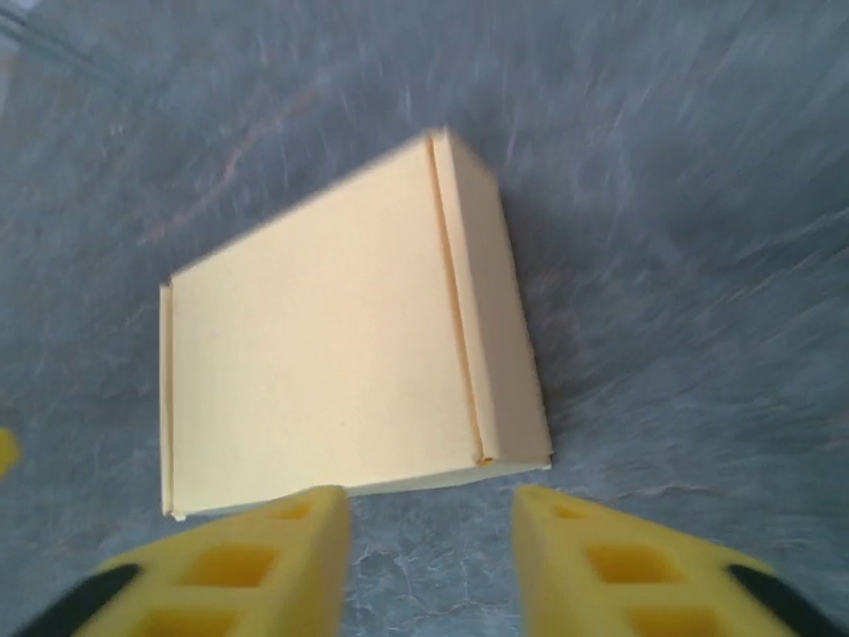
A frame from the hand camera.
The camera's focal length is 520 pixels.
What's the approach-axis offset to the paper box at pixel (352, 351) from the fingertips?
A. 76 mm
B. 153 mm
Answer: A
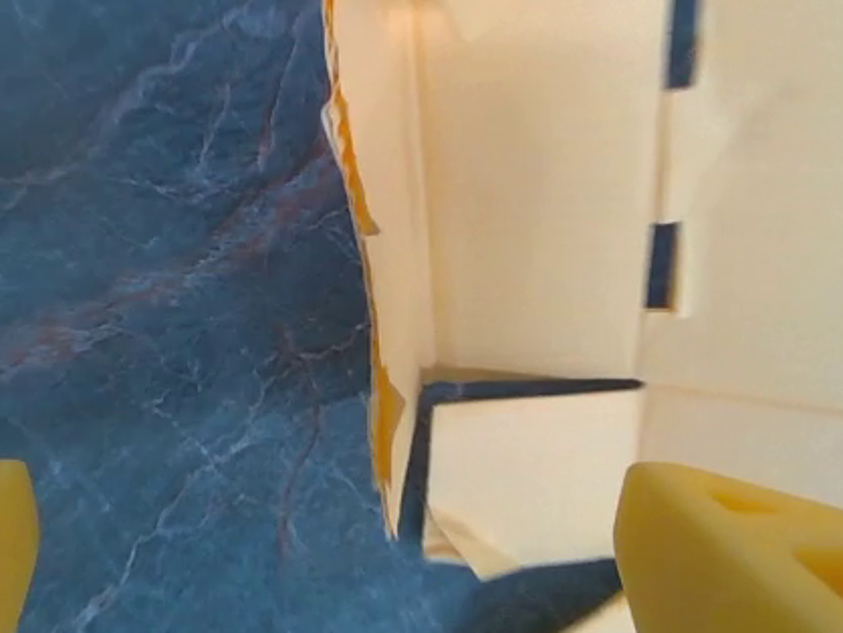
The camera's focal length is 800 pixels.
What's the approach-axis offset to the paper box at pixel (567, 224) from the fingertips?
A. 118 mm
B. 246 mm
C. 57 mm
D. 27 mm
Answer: C
